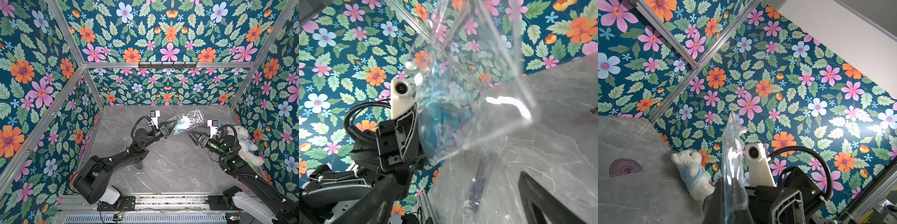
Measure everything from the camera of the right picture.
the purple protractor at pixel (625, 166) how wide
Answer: 5.3 centimetres
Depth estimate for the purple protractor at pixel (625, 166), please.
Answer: 41.5 centimetres
